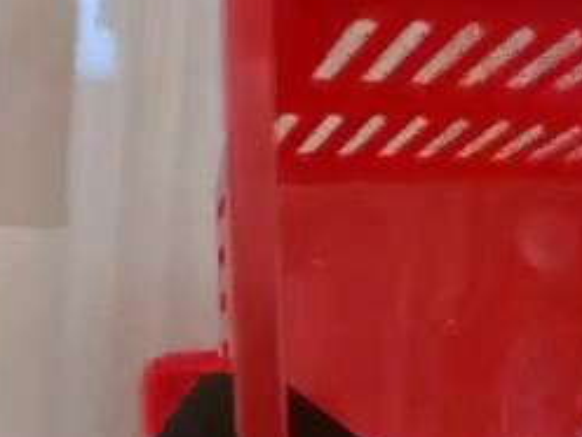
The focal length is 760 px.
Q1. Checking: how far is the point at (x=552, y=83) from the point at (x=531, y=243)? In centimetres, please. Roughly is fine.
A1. approx. 5 centimetres

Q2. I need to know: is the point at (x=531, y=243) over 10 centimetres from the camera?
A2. yes

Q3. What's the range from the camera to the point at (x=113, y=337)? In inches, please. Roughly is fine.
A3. approx. 12 inches

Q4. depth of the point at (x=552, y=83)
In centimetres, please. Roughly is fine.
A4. approx. 14 centimetres

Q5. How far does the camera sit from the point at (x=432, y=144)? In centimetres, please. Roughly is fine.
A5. approx. 16 centimetres

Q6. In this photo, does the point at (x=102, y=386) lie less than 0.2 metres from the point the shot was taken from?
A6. no

